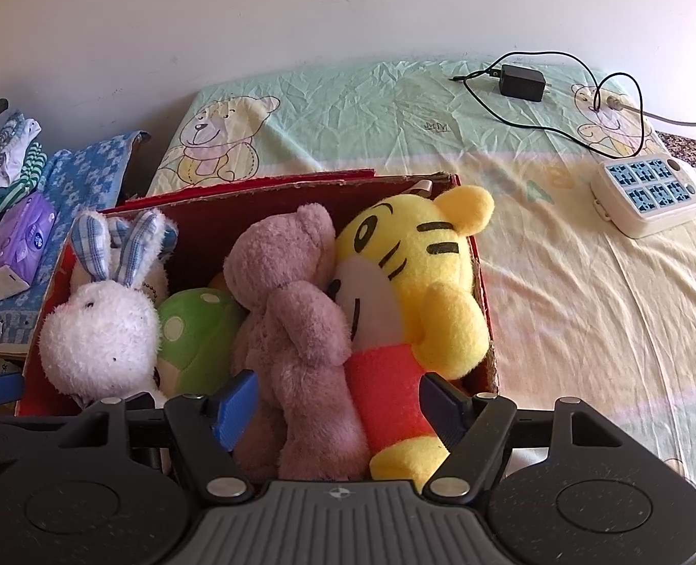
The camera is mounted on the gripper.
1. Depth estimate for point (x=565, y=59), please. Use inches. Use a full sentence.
The camera sees point (x=565, y=59) at a depth of 20.4 in.
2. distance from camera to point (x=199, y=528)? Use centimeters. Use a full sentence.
Along the camera's viewing axis, point (x=199, y=528) is 4.4 cm out.
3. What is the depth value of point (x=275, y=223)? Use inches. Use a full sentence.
Measured from the camera, point (x=275, y=223) is 7.9 in away.
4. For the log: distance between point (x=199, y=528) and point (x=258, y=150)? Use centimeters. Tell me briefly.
Straight-line distance, point (x=199, y=528) to point (x=258, y=150): 47.9 cm.
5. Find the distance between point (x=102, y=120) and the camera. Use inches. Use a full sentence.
Point (x=102, y=120) has a depth from the camera of 24.2 in.
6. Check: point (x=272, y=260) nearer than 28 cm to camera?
Yes.
